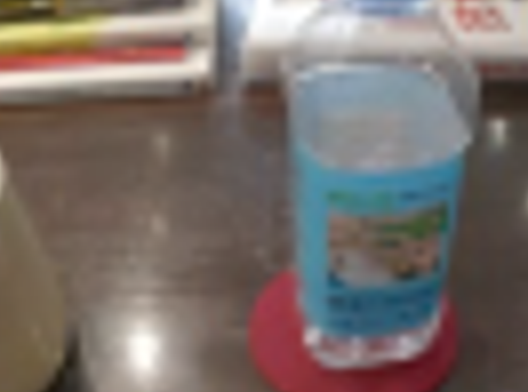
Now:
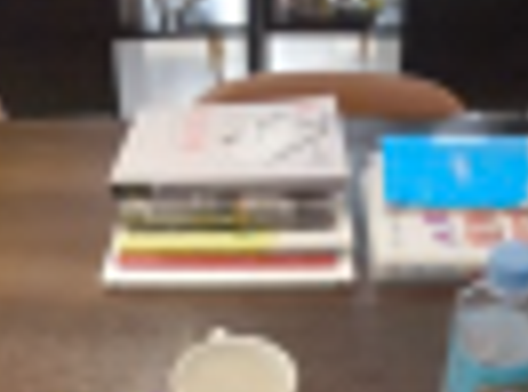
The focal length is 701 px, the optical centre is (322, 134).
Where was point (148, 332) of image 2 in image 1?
out of view
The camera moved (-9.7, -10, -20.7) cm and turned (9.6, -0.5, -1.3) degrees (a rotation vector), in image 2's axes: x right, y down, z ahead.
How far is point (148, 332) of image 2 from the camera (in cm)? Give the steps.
Same point in image 1: out of view, so can't triangulate
Depth by eye ~ 59.3 cm
